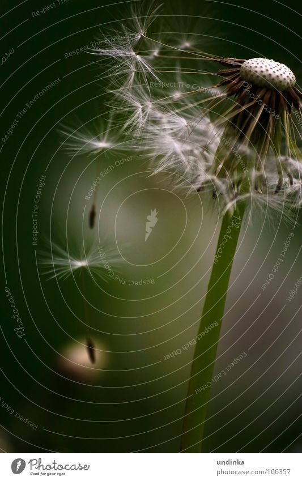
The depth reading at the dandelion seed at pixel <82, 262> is 12.7 cm.
